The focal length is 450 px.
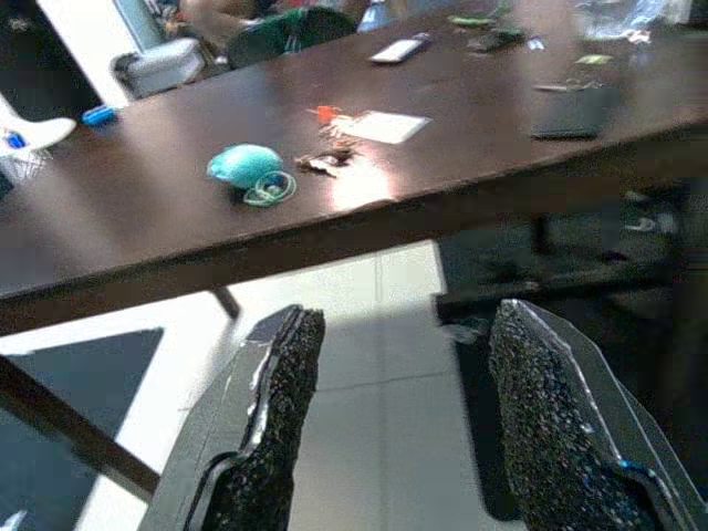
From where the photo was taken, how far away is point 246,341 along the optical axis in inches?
3.61

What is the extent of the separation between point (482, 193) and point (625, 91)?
0.583 feet

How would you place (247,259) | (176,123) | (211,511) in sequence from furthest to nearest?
1. (176,123)
2. (247,259)
3. (211,511)

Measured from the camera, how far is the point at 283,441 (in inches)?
3.00

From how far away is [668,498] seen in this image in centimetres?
6.1

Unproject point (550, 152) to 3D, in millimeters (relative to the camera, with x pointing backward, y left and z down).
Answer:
(-408, -176, -104)

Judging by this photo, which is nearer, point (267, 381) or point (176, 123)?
point (267, 381)

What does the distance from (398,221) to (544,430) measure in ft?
1.260

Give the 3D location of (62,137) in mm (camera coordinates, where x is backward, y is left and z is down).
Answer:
(-945, 635, -273)

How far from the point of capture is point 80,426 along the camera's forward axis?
0.777 metres

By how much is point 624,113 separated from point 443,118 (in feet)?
0.619

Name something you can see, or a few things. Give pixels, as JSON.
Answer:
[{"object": "green ring", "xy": [268, 189]}]

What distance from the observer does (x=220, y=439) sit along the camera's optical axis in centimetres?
6.8

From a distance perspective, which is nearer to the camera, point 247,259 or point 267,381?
point 267,381

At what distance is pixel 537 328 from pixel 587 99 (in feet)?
1.472

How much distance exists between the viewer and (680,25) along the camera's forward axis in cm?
49.6

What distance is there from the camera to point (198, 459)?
0.066 metres

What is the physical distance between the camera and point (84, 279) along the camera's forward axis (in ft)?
1.643
